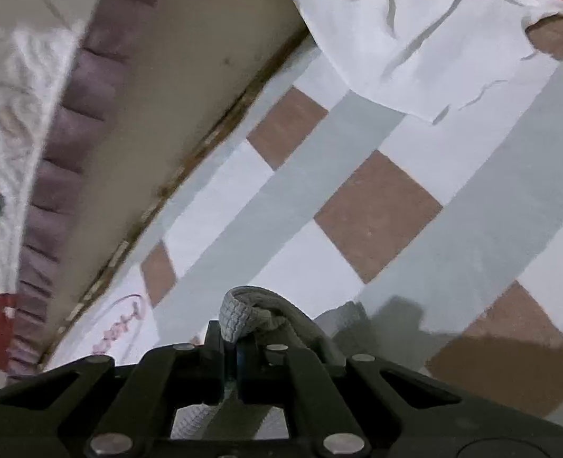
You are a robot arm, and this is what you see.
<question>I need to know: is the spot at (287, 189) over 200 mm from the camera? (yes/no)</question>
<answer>yes</answer>
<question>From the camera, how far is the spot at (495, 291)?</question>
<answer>189 mm</answer>
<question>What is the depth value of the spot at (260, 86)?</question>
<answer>386 mm</answer>
